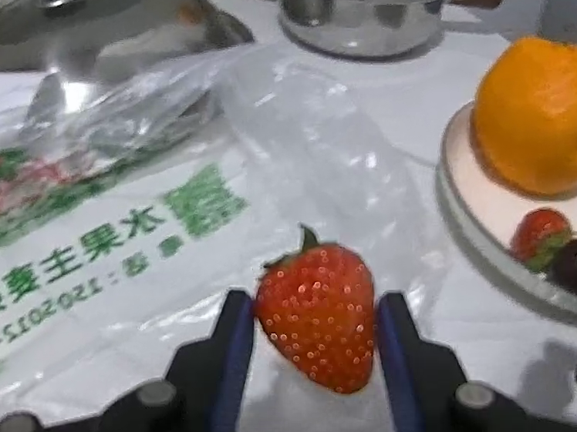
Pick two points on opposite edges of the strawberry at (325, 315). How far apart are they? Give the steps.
Real size: about 3.2 cm
Endpoints: (285, 358), (369, 269)
Size in pixels = sqrt((369 - 285)^2 + (358 - 269)^2) = 122 px
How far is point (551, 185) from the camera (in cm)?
25.1
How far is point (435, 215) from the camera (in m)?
0.27
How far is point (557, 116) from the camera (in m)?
0.23
